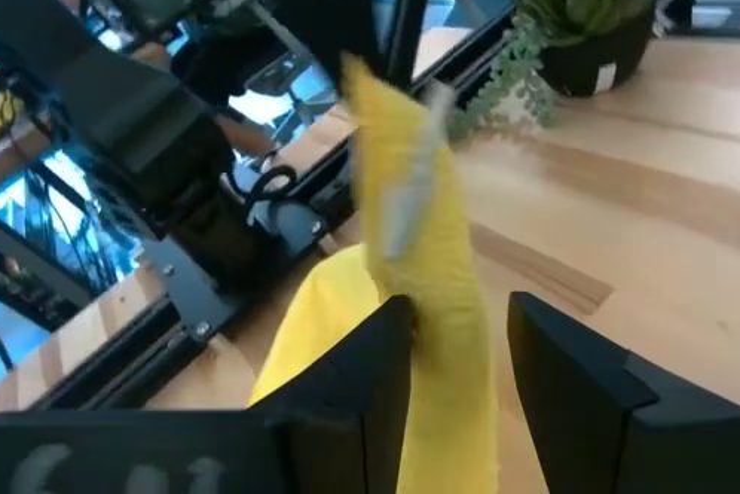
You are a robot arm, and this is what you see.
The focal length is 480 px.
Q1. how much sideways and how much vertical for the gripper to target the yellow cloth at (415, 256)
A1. Left by 0.9 cm, up by 1.4 cm

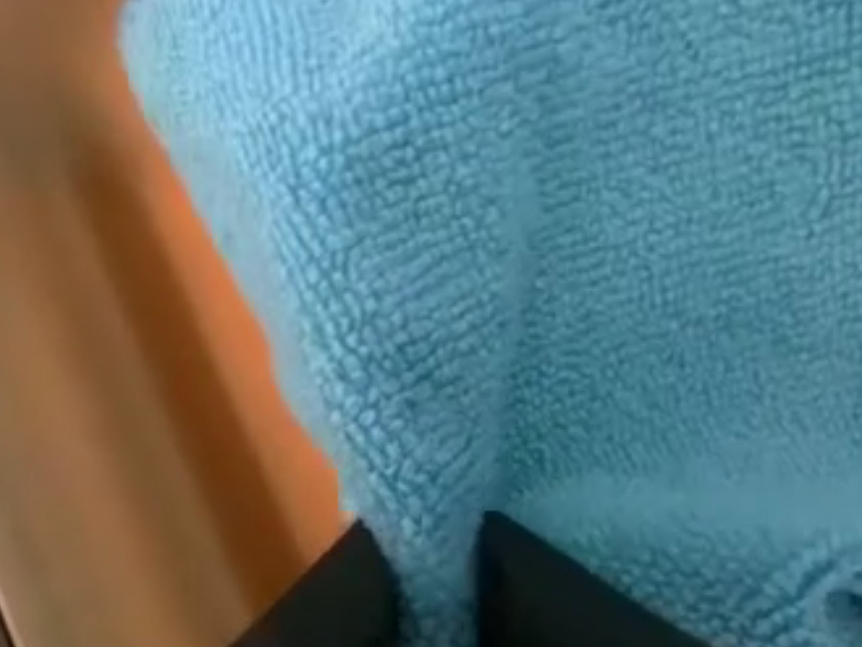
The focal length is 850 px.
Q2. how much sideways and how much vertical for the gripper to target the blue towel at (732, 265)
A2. Right by 3.9 cm, up by 3.5 cm

